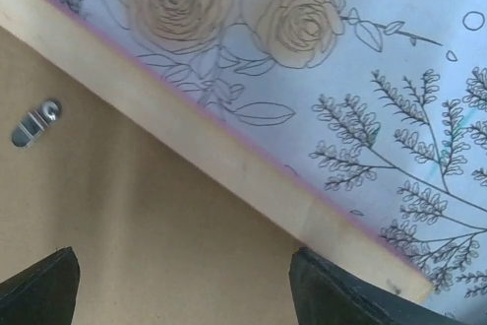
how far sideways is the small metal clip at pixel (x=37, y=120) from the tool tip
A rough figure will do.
Left 0.06 m
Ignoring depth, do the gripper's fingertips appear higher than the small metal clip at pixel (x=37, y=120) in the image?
No
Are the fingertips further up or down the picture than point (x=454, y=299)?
Up
